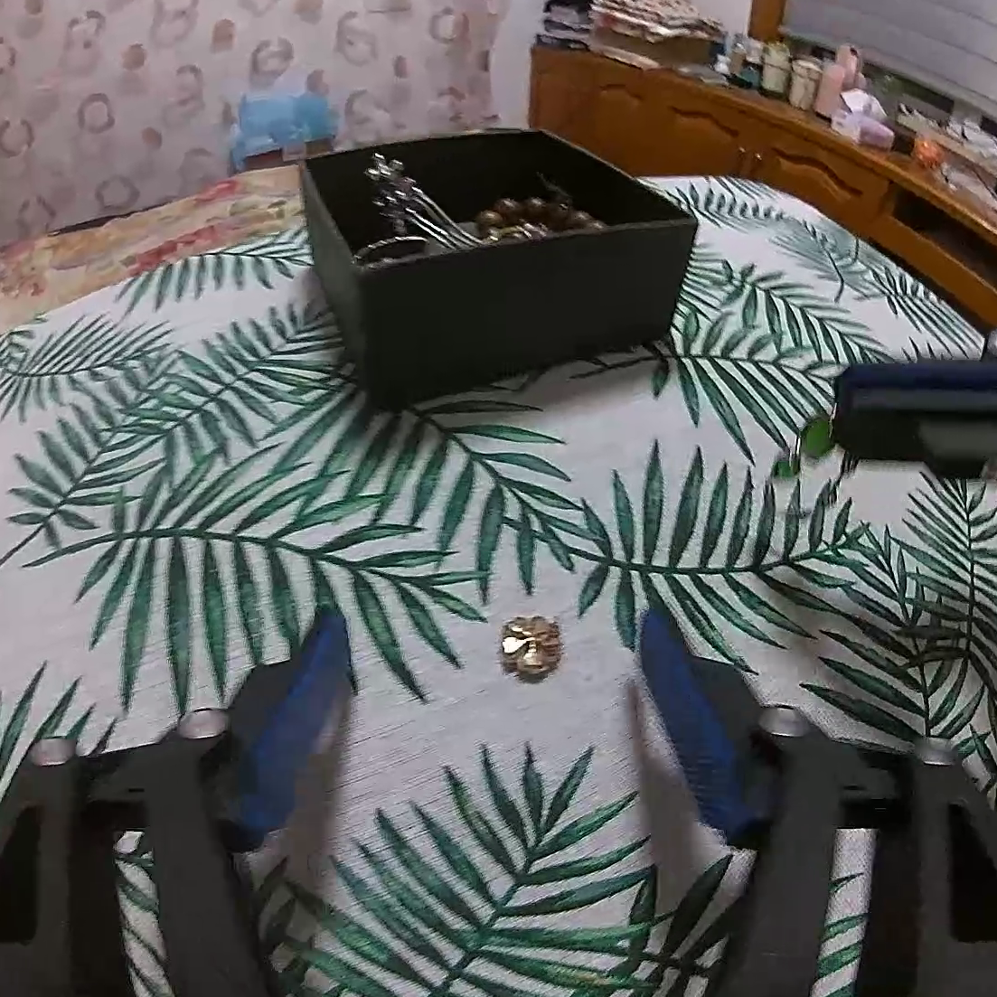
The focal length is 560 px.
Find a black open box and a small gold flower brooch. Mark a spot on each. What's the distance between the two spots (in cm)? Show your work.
Black open box: at (495, 308), depth ≈ 17.4 cm
Small gold flower brooch: at (531, 644), depth ≈ 13.3 cm
Gap in the image plane ≈ 9.5 cm
Depth gap = 17.4 − 13.3 = 4.1 cm
Total distance = √(gap in the image plane² + depth gap²) = √(9.5² + 4.1²) = 10.3 cm
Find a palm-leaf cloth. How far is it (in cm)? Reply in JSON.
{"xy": [223, 490], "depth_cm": 16.3}
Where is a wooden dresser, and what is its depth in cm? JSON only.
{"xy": [766, 126], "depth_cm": 107.4}
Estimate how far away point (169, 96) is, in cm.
130.0
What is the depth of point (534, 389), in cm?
20.0
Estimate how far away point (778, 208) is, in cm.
35.9
